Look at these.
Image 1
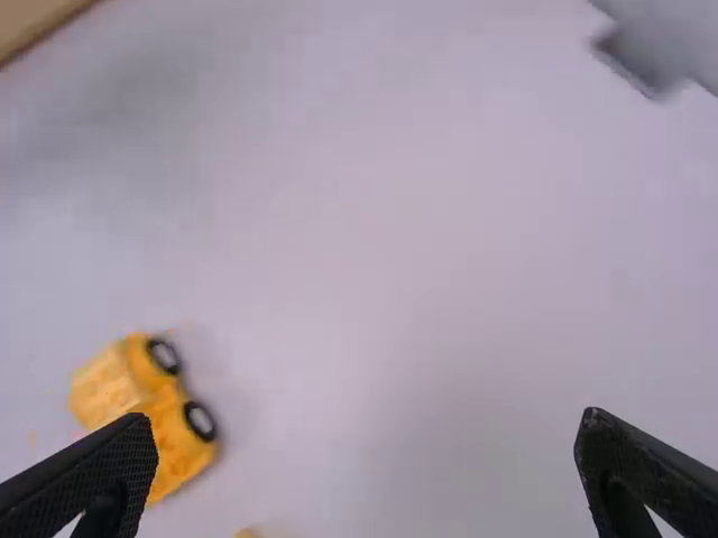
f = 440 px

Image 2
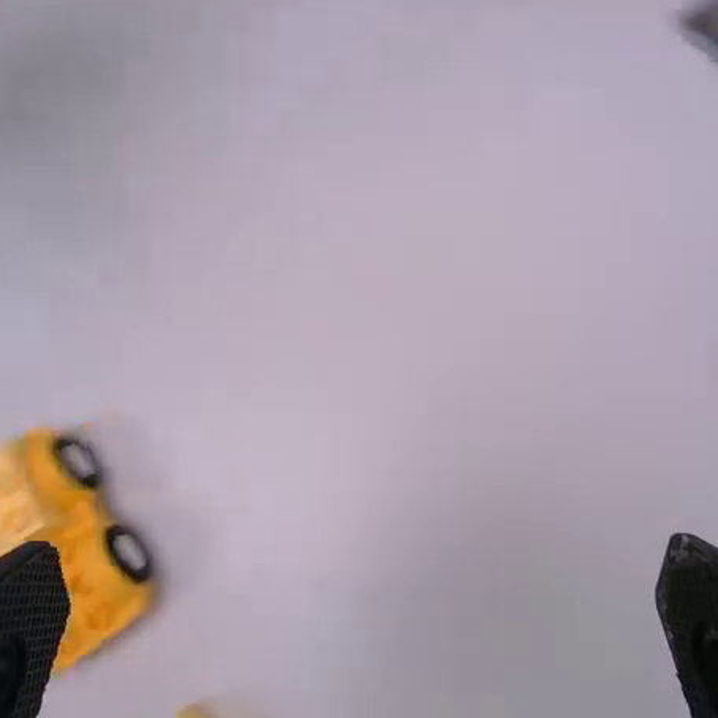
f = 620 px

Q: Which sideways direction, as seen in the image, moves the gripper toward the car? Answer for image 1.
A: Left.
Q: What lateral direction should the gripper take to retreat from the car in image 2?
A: Right.
